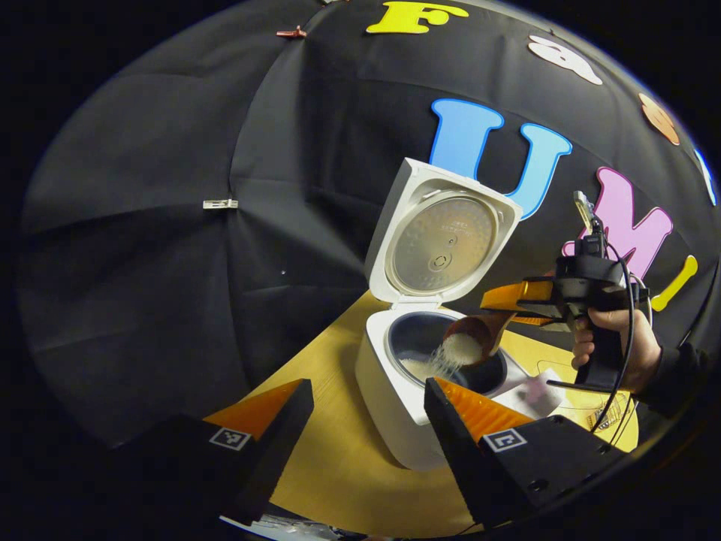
What's the camera depth reading for the point at 532,332? Roughly is fine.
=> 63 centimeters, roughly.
Pick the nearer of the point at 265,421 and the point at 217,142.
=> The point at 265,421 is closest.
From where this photo was taken, how far away is the point at 266,241? Roughly is fine.
=> It's 65 centimeters away.
How far off is the point at 217,142 from the point at 224,197? Roughly is fine.
=> About 17 centimeters, straight-line.
Say the depth of the point at 352,110. Roughly is fine.
=> 48 centimeters.
